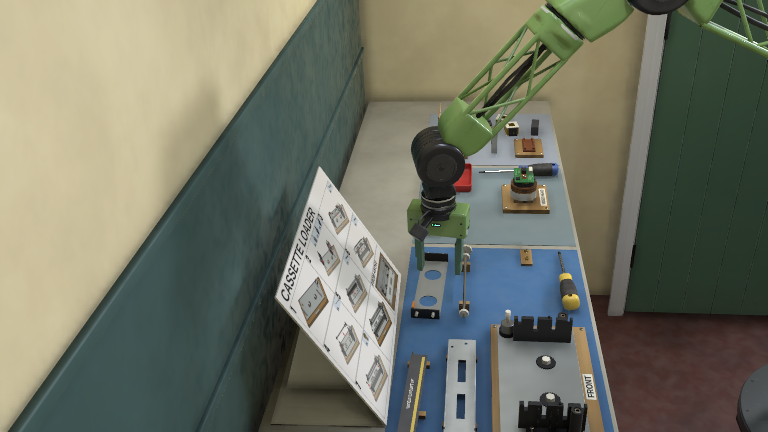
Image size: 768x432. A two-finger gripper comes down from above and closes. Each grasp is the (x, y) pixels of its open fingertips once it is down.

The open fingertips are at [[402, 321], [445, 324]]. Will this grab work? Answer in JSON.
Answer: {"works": false, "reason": "misses"}

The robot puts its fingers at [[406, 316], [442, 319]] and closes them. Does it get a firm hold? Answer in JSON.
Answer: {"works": true}

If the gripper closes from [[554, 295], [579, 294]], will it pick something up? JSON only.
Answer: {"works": true}

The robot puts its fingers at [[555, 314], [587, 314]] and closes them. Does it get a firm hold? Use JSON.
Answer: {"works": false, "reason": "misses"}

